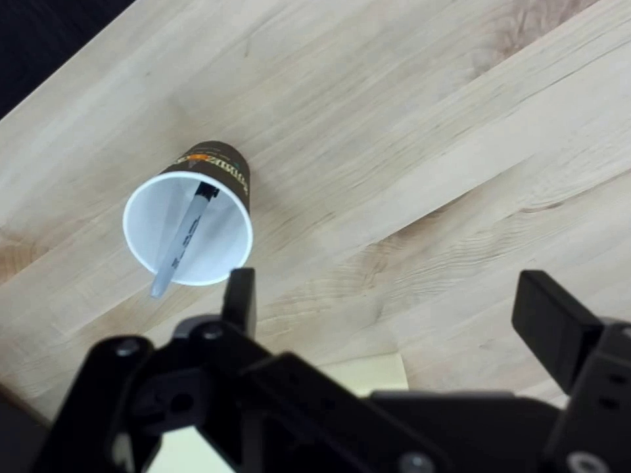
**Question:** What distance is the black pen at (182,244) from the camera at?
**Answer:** 13.7 in.

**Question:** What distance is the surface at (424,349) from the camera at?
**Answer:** 20.6 in.

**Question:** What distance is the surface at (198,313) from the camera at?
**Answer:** 19.6 in.

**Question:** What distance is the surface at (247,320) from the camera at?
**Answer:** 5.0 in.

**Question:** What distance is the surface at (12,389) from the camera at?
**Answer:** 21.8 in.

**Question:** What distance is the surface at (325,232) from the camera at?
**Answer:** 17.8 in.

